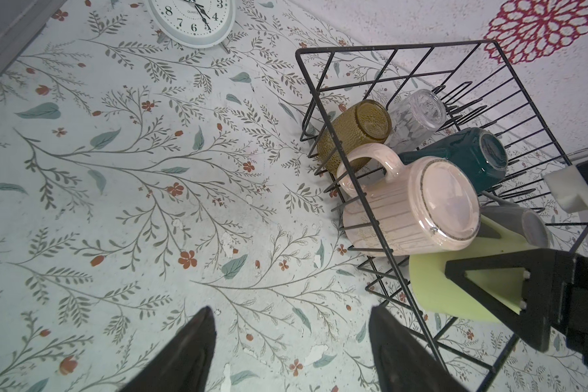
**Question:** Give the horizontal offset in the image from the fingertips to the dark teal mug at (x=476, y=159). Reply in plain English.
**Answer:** The lateral offset of the dark teal mug at (x=476, y=159) from the gripper fingertips is 19.4 cm to the right.

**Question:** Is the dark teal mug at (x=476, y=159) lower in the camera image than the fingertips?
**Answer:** No.

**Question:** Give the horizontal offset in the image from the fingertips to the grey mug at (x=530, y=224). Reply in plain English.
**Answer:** The lateral offset of the grey mug at (x=530, y=224) from the gripper fingertips is 26.1 cm to the right.

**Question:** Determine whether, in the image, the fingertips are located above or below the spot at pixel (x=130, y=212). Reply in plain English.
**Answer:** In the image, the fingertips are below the spot at pixel (x=130, y=212).

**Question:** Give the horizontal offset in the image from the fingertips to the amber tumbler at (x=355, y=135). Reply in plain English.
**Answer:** The lateral offset of the amber tumbler at (x=355, y=135) from the gripper fingertips is 6.1 cm to the right.

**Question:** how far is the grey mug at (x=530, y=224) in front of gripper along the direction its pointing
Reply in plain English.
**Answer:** Looking down the gripper's axis, the fingertips are behind the grey mug at (x=530, y=224) by 14.2 cm.

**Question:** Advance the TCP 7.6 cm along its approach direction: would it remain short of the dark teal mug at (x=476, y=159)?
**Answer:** Yes

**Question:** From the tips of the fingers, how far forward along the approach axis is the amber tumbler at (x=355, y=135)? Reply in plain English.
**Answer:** Along where the gripper points, the separation between its tips and the amber tumbler at (x=355, y=135) is 17.3 cm.

